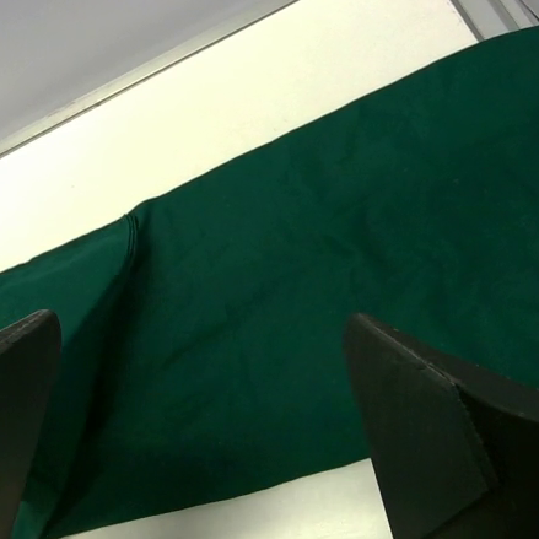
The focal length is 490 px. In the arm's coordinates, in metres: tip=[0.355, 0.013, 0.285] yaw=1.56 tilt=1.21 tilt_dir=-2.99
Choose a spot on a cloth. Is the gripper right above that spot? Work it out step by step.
Cloth: pixel (431, 206)
Where the gripper would land: (329, 372)
Error right in the image ≈ 0.095 m
Error up in the image ≈ 0.135 m
Image right, in the arm's axes = (cos(yaw), sin(yaw)) = (cos(1.56), sin(1.56)) = (0.011, 1.000)
Image up, in the arm's axes = (-sin(yaw), cos(yaw)) = (-1.000, 0.011)
Move = error right × image right + error up × image up = 0.095 × (0.011, 1.000) + 0.135 × (-1.000, 0.011) = (-0.134, 0.096) m
Target = tip + move = (0.355, 0.013) + (-0.134, 0.096) = (0.221, 0.109) m
Distance to move = √((-0.134)² + 0.096²) = 0.165 m
Lined up (within 0.02 m)? 0.165 ≥ 0.02, so no
